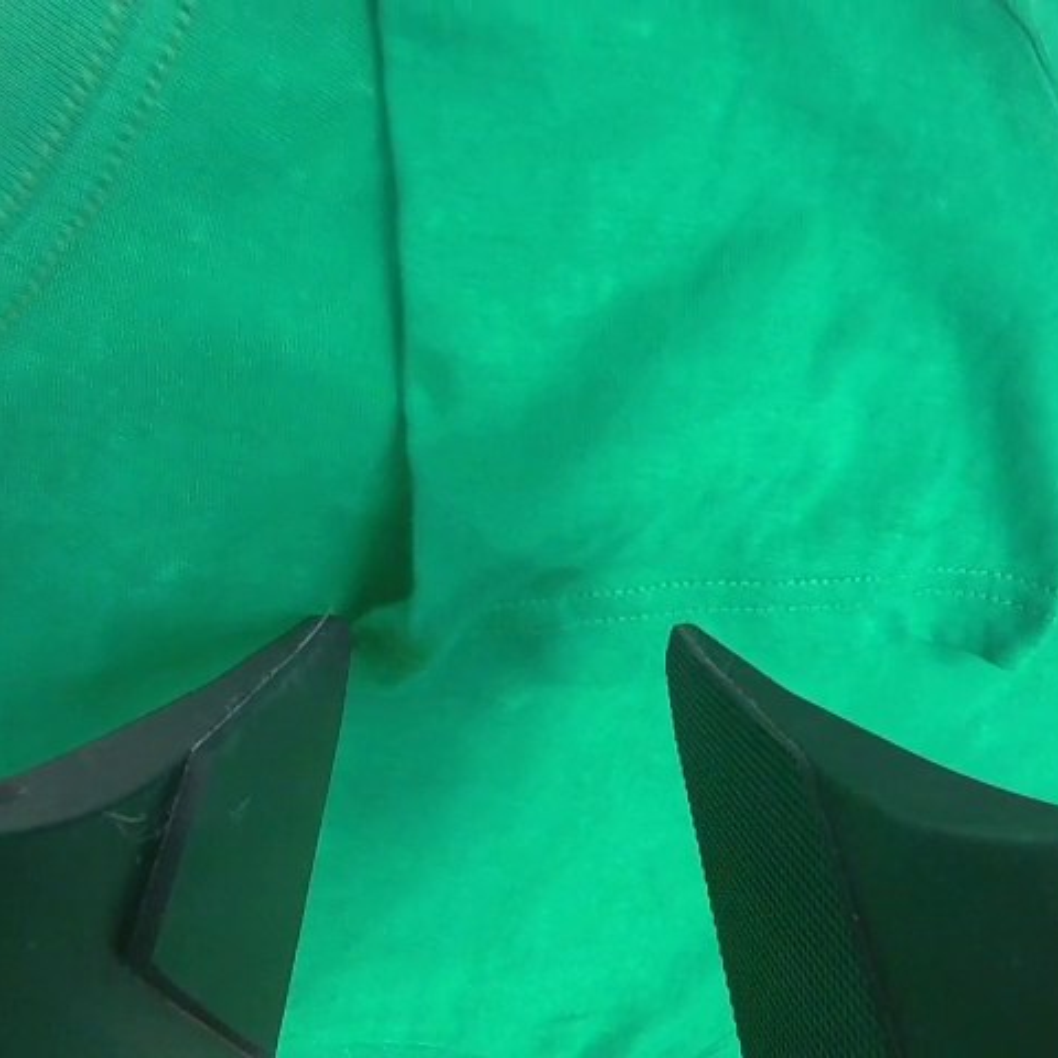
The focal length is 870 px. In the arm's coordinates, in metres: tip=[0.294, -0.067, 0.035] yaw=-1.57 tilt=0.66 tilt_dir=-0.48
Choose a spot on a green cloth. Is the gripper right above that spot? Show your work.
Green cloth: at (521, 336)
Where the gripper would land: (467, 602)
Error right in the picture: about 0.010 m
Error up in the picture: about 0.050 m
Picture right, in the arm's axes = (cos(yaw), sin(yaw)) = (cos(-1.57), sin(-1.57)) = (0.001, -1.000)
Picture up, in the arm's axes = (-sin(yaw), cos(yaw)) = (1.000, 0.001)
Move = error right * picture right + error up * picture up = 0.010 * (0.001, -1.000) + 0.050 * (1.000, 0.001) = (0.050, -0.010) m
Goal = tip + move = (0.294, -0.067) + (0.050, -0.010) = (0.344, -0.077) m
Length of the move = sqrt(0.050^2 + (-0.010)^2) = 0.051 m
Lined up (within 0.02 m)? 0.051 >= 0.02, so no
